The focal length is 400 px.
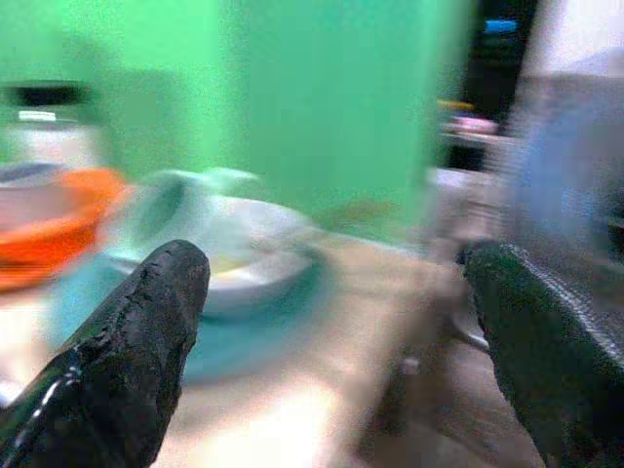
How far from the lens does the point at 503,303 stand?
0.270 ft

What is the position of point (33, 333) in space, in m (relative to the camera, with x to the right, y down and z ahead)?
(-0.217, 0.082, 0.305)

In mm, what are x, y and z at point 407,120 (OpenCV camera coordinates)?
(94, -105, 378)

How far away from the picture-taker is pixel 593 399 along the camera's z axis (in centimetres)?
6.0

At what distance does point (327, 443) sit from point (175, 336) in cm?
18.3

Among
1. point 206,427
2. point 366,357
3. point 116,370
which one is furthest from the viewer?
point 366,357

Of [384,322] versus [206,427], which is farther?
[384,322]

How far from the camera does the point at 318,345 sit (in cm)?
29.6

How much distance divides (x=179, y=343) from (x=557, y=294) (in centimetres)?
7.3

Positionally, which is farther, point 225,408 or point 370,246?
point 370,246

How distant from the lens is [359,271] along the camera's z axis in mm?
393

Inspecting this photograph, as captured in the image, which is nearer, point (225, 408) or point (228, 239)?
point (225, 408)

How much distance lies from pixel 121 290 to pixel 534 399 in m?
0.08

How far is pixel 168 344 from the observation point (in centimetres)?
7.5

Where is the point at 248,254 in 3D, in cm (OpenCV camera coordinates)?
(-5.0, 2.1, 31.4)

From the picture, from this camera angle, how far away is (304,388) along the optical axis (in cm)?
26.0

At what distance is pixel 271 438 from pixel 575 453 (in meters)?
0.20

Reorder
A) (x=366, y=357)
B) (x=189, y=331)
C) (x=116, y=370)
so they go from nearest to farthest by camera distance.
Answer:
1. (x=116, y=370)
2. (x=189, y=331)
3. (x=366, y=357)

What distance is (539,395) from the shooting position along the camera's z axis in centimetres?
7.1

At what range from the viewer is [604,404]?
0.190 ft

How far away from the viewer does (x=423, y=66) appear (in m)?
0.35

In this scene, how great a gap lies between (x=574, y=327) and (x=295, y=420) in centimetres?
20.6

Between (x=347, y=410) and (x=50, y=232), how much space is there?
299 millimetres
